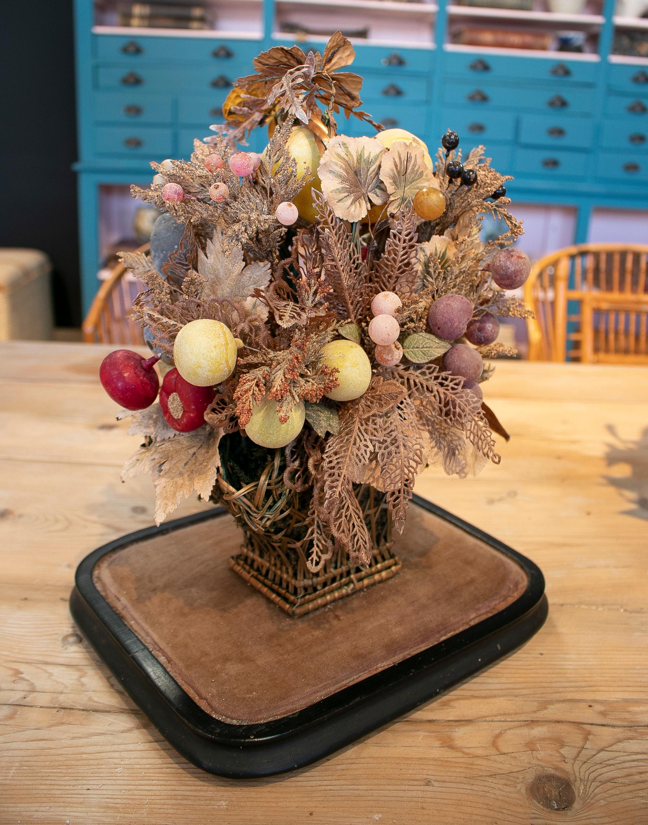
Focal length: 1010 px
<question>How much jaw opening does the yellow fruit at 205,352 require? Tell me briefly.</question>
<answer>Close to 4.2 cm.</answer>
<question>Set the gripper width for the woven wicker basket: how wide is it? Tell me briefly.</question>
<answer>Looks like 14.6 cm.</answer>
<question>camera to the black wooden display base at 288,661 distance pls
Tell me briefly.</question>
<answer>Close to 71.7 cm.</answer>
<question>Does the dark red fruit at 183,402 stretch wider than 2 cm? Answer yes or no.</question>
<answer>yes</answer>
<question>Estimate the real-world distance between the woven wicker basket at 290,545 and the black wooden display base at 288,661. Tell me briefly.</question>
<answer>Best guess: 8.3 cm.</answer>
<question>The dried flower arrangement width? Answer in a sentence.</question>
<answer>I'd put it at 26.1 cm.</answer>
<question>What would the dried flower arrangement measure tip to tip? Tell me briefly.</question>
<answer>around 37.5 cm</answer>
